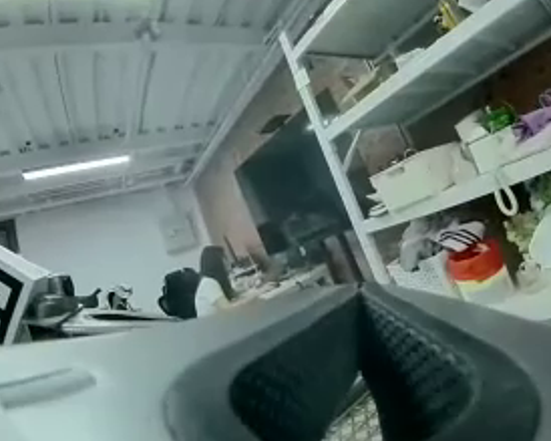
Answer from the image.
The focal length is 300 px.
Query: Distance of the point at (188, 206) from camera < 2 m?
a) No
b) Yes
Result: a
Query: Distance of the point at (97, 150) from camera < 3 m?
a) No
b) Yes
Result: a
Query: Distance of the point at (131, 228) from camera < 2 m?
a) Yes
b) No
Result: b
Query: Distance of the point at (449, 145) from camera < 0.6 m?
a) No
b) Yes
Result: a
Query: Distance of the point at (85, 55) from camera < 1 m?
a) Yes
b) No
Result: b
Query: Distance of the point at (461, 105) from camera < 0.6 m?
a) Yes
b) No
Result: b
